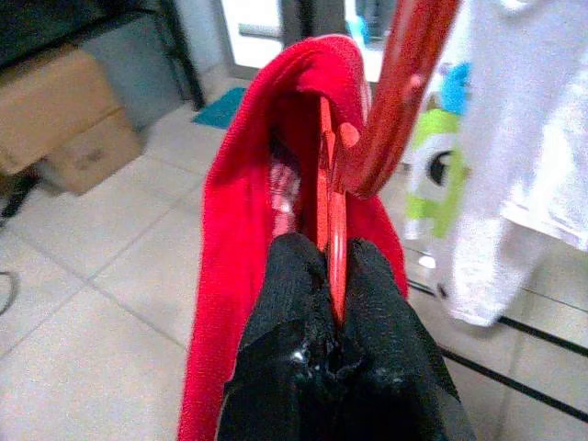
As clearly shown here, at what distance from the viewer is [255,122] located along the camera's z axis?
0.435 ft

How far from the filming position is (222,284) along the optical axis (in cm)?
13.9

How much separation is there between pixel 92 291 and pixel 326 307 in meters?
1.185

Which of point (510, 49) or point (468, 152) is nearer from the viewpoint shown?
point (510, 49)

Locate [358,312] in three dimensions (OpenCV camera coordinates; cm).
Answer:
(1.2, 1.7, 6.6)

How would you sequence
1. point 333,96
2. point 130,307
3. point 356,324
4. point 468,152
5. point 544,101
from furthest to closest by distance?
point 130,307
point 468,152
point 544,101
point 333,96
point 356,324

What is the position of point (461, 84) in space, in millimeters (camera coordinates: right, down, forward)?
(262, -200, 562)

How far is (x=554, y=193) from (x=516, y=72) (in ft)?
0.482

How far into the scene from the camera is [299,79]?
12.6cm

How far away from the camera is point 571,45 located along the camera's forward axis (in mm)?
347

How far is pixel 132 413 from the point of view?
812mm

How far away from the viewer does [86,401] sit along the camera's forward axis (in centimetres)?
84.6

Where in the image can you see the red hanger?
(332,221)

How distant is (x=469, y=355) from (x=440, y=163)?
0.458m

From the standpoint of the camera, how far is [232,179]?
0.477ft

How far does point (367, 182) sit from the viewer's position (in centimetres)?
6.1

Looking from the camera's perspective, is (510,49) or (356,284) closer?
(356,284)

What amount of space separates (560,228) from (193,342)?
16.19 inches
